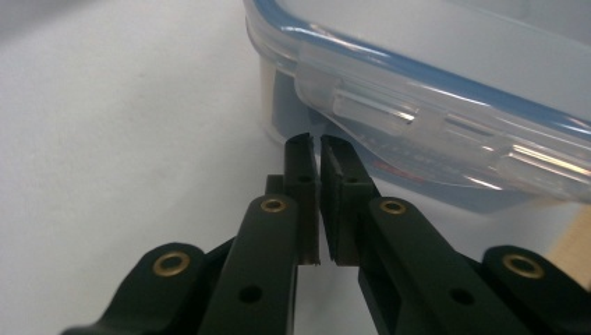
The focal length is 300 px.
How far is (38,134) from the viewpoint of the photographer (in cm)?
11.9

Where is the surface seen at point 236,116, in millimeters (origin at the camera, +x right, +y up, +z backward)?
(-26, 22, -131)

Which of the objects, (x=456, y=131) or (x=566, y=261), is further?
(x=566, y=261)

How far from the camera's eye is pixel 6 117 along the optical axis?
0.395 ft

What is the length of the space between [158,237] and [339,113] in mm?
78

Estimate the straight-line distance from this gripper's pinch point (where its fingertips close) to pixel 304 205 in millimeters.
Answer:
30

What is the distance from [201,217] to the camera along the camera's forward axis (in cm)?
11.4

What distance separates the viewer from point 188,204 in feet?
0.377

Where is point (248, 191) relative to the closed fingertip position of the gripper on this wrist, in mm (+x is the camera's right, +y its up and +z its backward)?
(-28, -8, -8)

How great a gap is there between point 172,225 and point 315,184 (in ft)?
0.198

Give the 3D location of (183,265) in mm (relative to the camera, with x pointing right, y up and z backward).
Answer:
(-22, -19, -60)

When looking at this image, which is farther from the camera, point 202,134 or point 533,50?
point 533,50

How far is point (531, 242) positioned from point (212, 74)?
15.4 centimetres

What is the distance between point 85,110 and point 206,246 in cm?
7.7

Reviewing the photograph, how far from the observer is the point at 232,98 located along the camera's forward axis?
13.4cm

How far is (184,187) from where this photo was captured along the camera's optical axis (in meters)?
0.117

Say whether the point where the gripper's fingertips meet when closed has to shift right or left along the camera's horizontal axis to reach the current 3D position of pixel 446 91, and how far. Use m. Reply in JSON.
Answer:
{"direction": "right", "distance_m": 0.032}

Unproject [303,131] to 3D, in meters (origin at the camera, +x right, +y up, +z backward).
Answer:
(0.003, 0.014, -0.118)

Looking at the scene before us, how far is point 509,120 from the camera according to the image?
85mm

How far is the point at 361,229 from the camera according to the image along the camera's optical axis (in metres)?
0.079

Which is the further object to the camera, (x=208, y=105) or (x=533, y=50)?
(x=533, y=50)

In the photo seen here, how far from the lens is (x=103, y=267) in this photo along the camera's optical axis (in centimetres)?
10.4

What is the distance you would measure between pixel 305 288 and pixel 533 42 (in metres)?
0.182

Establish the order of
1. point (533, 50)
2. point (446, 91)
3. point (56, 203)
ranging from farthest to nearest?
1. point (533, 50)
2. point (56, 203)
3. point (446, 91)

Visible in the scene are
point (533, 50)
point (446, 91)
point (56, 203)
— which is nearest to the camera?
point (446, 91)

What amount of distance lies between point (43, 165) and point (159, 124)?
0.044m

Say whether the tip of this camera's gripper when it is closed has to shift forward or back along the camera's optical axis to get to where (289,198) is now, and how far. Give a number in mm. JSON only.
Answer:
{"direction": "back", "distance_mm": 34}
